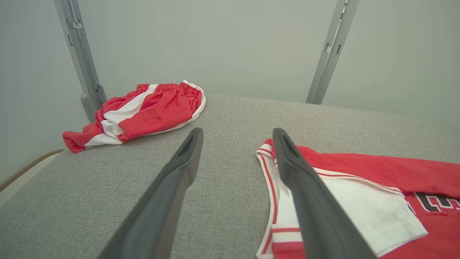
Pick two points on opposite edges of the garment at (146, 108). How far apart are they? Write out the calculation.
Actual span ≈ 22.7 cm
Opposite edges: (87, 125), (203, 94)
Span in pixels = √((203 − 87)² + (125 − 94)²) = 120 px
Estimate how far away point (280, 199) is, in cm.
20.7
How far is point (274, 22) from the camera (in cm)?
65.1
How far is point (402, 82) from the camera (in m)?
0.728
